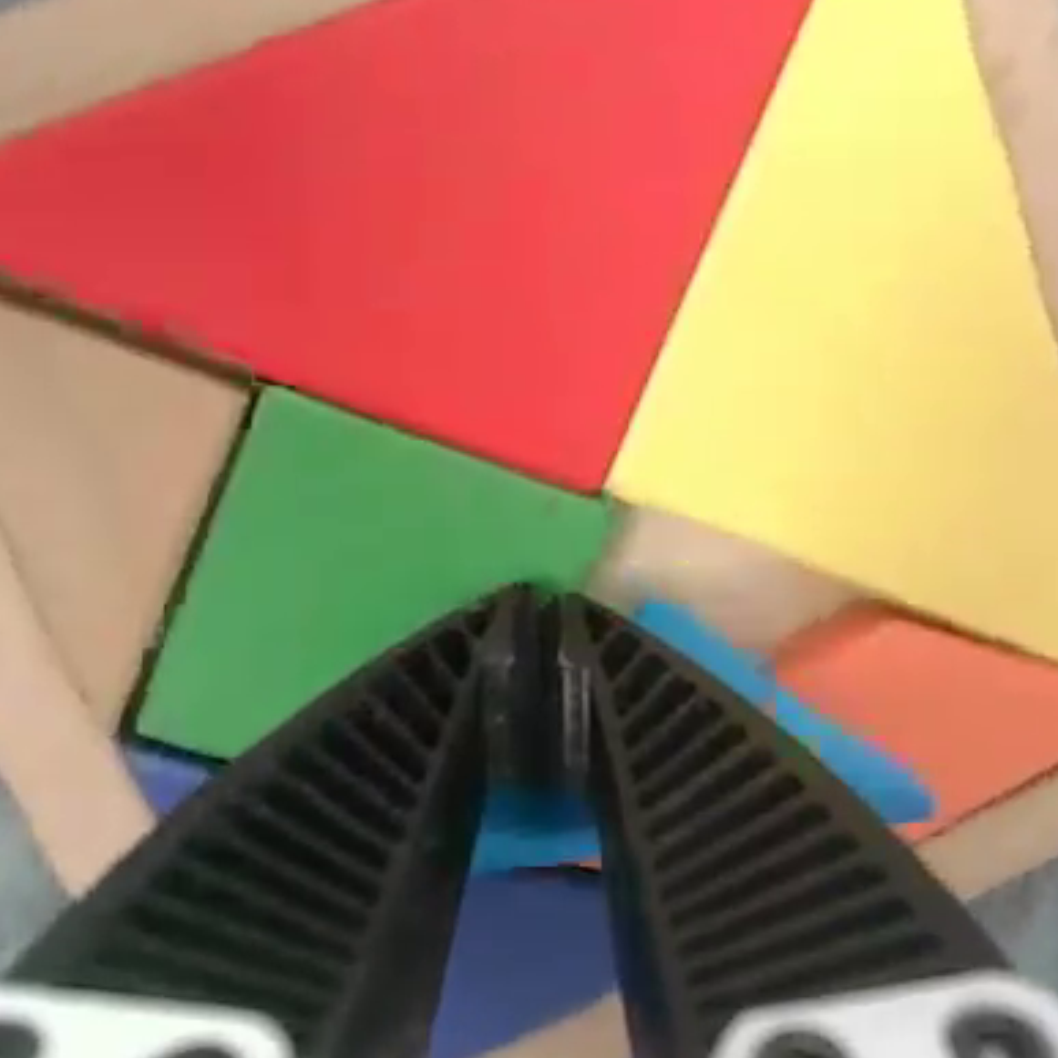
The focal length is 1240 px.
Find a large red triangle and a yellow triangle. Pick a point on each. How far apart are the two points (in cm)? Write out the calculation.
Large red triangle: pixel (427, 209), depth: about 11.5 cm
Yellow triangle: pixel (859, 408), depth: about 12.8 cm
Gap across the image: about 4.7 cm
Depth gap = 12.8 - 11.5 = 1.3 cm
Straight-line distance = sqrt(gap across the image^2 + depth gap^2) = sqrt(4.7^2 + 1.3^2) = 4.9 cm
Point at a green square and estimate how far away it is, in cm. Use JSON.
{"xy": [356, 531], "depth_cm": 12.0}
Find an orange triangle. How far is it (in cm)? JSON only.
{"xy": [980, 717], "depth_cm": 13.9}
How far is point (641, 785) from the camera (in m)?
0.098
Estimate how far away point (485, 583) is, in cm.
12.5
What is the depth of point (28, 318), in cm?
11.1
